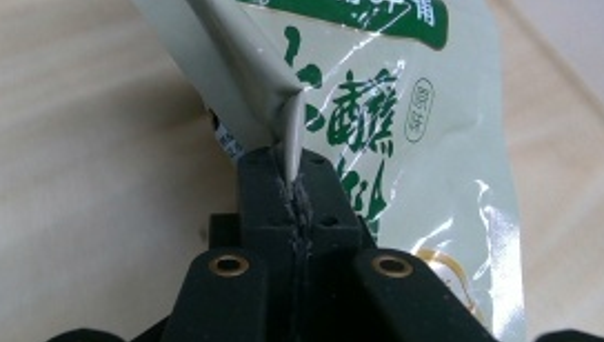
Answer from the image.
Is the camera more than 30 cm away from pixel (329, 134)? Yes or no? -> no
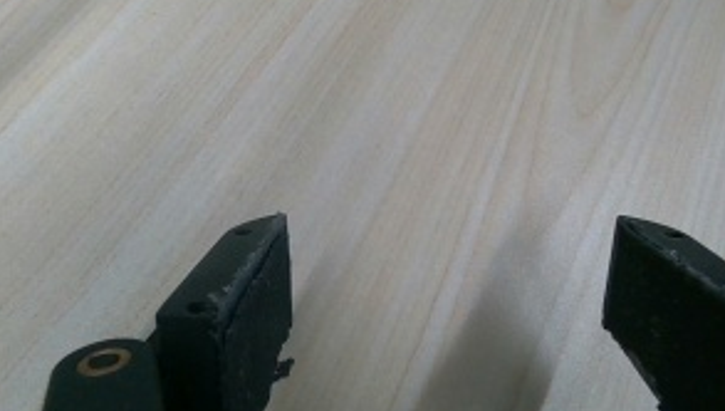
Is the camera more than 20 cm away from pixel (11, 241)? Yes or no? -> no
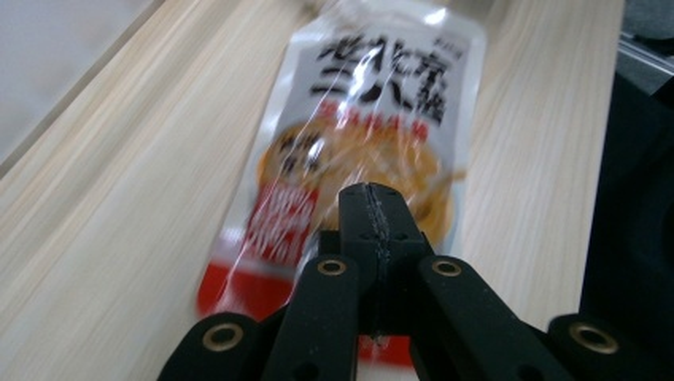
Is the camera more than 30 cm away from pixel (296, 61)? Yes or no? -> no
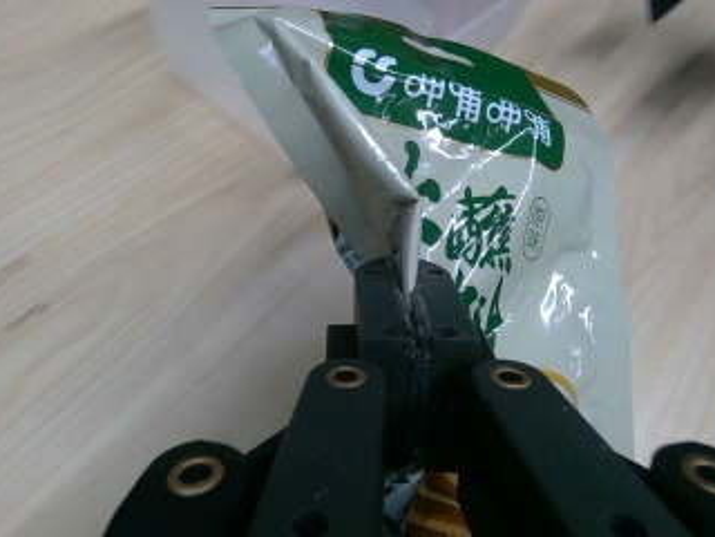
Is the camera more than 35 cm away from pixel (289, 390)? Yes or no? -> no
